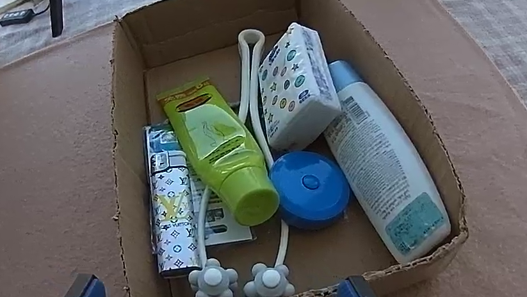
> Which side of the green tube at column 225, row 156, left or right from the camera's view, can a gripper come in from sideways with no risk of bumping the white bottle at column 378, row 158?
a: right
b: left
b
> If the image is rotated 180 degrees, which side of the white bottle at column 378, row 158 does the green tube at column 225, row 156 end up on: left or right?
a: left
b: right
b
